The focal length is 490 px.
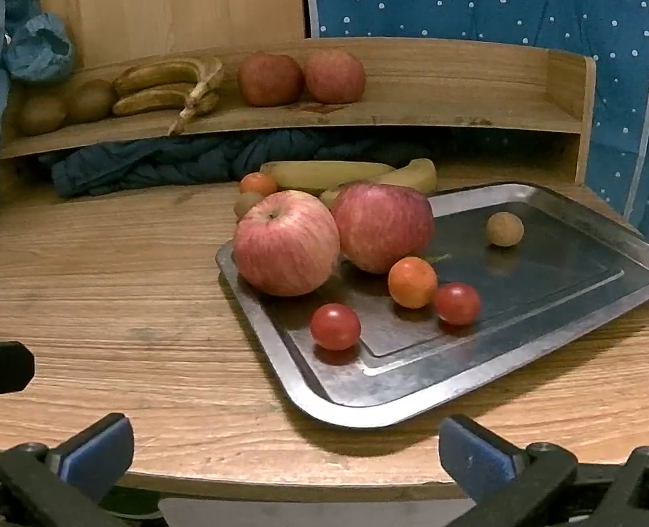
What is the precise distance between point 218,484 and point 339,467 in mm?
50

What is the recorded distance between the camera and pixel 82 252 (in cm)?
37.1

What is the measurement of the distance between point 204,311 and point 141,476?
12.4cm

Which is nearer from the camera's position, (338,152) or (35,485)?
(35,485)

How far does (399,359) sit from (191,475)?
0.118m

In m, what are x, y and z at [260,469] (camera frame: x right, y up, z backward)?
(-0.025, -0.084, -0.186)

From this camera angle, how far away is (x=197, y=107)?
1.528 feet

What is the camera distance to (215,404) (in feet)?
0.721

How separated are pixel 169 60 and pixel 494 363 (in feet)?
1.563

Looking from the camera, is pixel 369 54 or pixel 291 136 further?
pixel 369 54

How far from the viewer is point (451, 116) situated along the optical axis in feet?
1.509

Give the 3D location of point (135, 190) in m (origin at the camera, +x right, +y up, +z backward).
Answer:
(-0.202, 0.082, -0.496)

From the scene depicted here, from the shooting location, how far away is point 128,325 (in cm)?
27.9

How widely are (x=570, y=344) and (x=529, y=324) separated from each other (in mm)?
28

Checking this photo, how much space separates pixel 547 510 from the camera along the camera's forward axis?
0.220ft

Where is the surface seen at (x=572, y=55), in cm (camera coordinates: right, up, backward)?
(27.1, 22.9, -44.8)

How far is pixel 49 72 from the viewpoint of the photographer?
49.1cm

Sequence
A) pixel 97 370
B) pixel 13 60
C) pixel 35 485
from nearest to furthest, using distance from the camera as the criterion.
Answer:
1. pixel 35 485
2. pixel 97 370
3. pixel 13 60

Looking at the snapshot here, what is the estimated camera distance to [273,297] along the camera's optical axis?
0.974ft

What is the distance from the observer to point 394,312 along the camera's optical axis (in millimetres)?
282

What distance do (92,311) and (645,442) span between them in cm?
32.7

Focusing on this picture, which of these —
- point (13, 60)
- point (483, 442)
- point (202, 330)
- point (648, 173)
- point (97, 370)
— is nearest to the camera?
point (483, 442)

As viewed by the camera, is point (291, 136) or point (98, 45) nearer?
point (291, 136)
